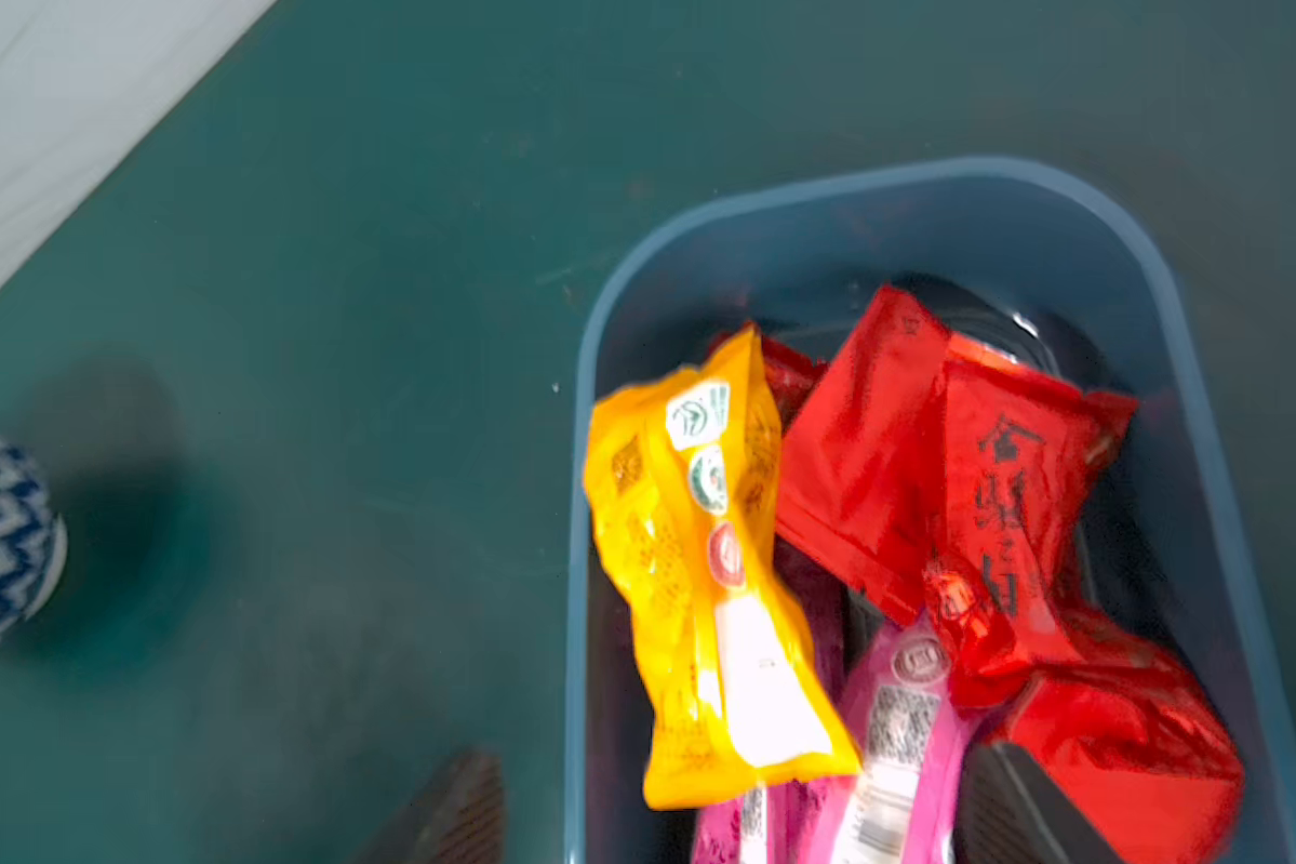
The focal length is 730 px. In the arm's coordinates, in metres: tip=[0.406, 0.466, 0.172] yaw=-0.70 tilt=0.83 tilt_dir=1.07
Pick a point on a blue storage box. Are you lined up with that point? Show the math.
Blue storage box: at (984, 222)
Spot straight below the gripper: (781, 764)
Gap right in the picture ≈ 0.063 m
Gap up in the picture ≈ 0.144 m
Picture right, in the arm's axes = (cos(yaw), sin(yaw)) = (cos(-0.70), sin(-0.70)) = (0.765, -0.644)
Picture up, in the arm's axes = (-sin(yaw), cos(yaw)) = (0.644, 0.765)
Move = gap right × picture right + gap up × picture up = 0.063 × (0.765, -0.644) + 0.144 × (0.644, 0.765) = (0.141, 0.070) m
Goal = tip + move = (0.406, 0.466) + (0.141, 0.070) = (0.547, 0.536) m
Length of the move = √(0.141² + 0.070²) = 0.157 m
Lined up (within 0.02 m)? 0.157 ≥ 0.02, so no
